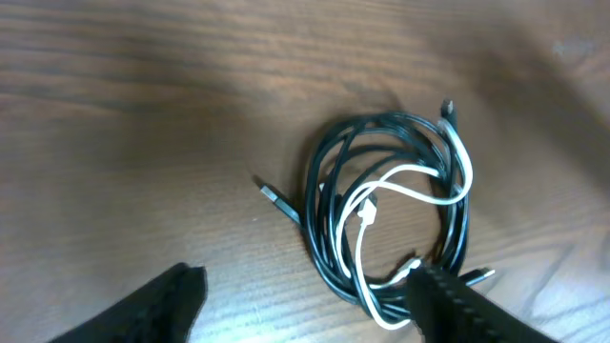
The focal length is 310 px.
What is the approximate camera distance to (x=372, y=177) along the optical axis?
25.1 cm

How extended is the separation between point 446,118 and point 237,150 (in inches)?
5.80

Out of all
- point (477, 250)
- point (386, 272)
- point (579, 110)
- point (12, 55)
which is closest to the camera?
point (12, 55)

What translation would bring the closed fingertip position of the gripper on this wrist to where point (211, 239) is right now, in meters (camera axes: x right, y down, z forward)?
(-0.061, 0.010, 0.104)

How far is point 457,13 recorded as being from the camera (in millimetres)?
325

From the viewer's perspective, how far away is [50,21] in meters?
0.187

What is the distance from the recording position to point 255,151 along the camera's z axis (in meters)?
0.220

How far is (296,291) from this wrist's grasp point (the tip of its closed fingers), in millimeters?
128

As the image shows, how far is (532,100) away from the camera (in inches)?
13.59

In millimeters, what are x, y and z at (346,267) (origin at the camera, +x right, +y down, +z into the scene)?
(26, 65, 211)

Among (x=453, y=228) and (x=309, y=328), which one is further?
(x=453, y=228)

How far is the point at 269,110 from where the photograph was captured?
229mm

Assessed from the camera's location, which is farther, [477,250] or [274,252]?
[477,250]

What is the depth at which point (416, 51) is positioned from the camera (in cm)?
29.4

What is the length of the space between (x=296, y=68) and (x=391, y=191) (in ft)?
0.412

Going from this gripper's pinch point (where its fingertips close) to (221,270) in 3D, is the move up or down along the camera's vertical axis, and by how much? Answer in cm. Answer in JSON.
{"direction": "down", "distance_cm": 2.9}

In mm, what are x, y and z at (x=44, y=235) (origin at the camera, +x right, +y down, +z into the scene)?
(-145, 35, 168)

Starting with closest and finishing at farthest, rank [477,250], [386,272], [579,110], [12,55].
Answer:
[12,55], [386,272], [477,250], [579,110]

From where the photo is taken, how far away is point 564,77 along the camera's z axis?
0.376 m

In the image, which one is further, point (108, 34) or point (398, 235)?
point (398, 235)

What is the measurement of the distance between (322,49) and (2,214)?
0.234 metres

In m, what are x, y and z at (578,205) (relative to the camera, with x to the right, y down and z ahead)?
(0.302, 0.037, 0.342)

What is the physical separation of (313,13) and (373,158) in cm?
13.1

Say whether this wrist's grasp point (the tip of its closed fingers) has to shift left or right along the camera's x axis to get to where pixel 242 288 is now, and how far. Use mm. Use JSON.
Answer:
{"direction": "left", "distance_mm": 41}

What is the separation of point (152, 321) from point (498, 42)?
0.407 meters

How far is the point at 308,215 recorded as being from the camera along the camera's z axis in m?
0.216

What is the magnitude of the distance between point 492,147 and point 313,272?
22.4 centimetres
